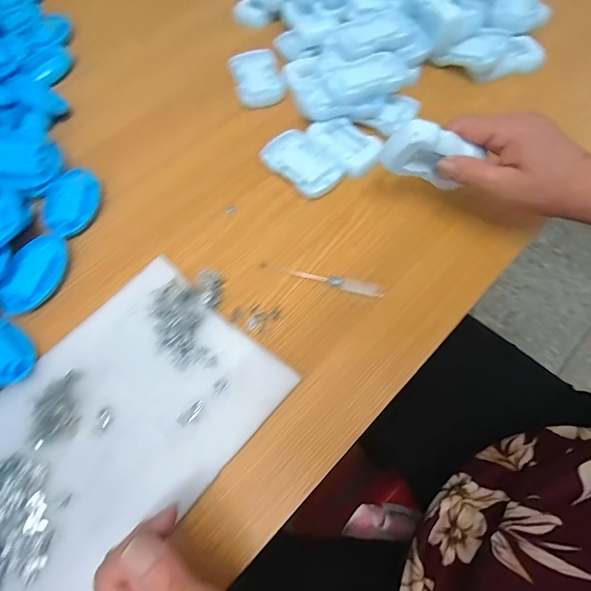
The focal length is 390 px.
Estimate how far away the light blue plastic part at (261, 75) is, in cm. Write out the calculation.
Opposite edges: (249, 51), (266, 107)
Physical span across the line of sight ≈ 7.4 cm
Span in the image = sqrt((266 - 249)^2 + (107 - 51)^2) = 59 px
Distance = focal length * physical span / span in the image = 390 * 7.4 / 59 = 48.9 cm
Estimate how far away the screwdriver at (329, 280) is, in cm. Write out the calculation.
Opposite edges: (263, 268), (382, 292)
Physical span across the line of sight ≈ 11.6 cm
Span in the image = sqrt((382 - 263)^2 + (292 - 268)^2) = 121 px
Distance = focal length * physical span / span in the image = 390 * 11.6 / 121 = 37.4 cm
